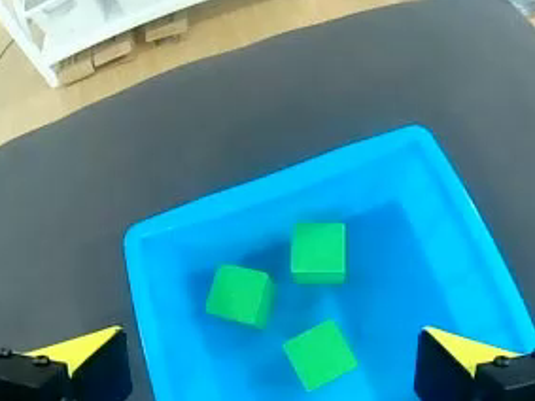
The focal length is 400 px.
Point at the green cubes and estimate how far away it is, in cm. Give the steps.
Pixel: (320, 354)
Endpoints: (293, 370), (347, 341)
Size in pixels = √((347 − 293)² + (370 − 341)²) = 61 px
Physical size ≈ 3.1 cm
Distance from the camera = focal length × physical size ÷ size in pixels = 400 × 3.1 ÷ 61 = 20.3 cm
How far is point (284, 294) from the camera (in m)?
0.241
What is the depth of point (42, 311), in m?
0.254
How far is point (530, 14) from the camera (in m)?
1.264
